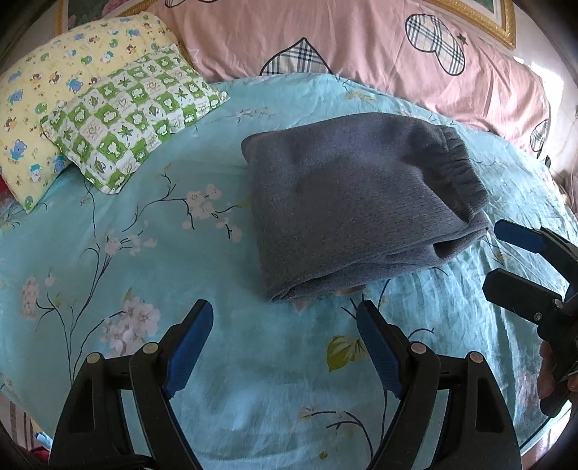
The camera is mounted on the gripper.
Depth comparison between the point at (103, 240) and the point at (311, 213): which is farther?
the point at (103, 240)
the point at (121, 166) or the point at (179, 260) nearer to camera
the point at (179, 260)
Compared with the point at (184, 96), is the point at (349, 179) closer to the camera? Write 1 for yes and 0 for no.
1
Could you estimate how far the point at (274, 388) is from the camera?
5.0 inches
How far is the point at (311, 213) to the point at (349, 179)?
1.7 inches
